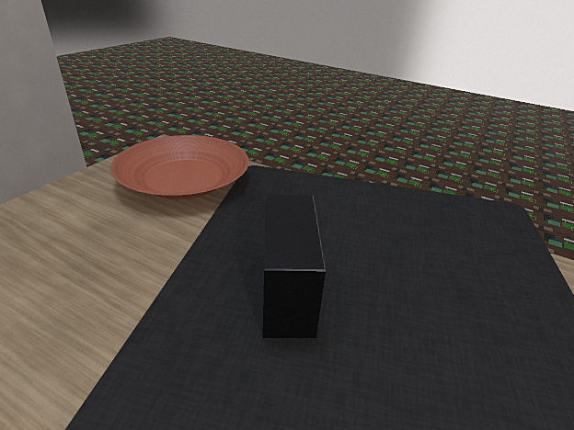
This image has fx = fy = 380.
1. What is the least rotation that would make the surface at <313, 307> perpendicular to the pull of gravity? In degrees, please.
90°
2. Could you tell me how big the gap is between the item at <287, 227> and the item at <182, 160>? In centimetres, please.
9 cm
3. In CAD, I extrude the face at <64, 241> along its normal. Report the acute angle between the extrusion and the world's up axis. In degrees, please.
0°
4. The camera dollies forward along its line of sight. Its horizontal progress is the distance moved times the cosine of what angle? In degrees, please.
34°
